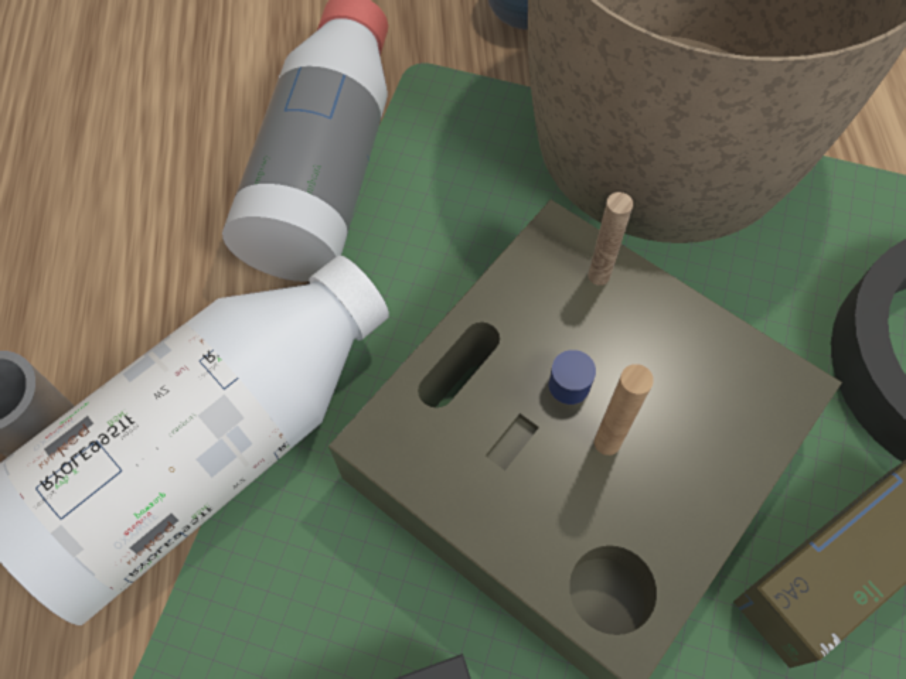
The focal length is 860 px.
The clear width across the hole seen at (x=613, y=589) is 27 millimeters.
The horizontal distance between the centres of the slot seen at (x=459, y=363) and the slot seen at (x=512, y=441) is 33 millimeters.
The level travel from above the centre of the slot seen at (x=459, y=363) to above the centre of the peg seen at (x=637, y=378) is 57 millimeters.
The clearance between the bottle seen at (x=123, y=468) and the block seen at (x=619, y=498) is 12 millimeters.
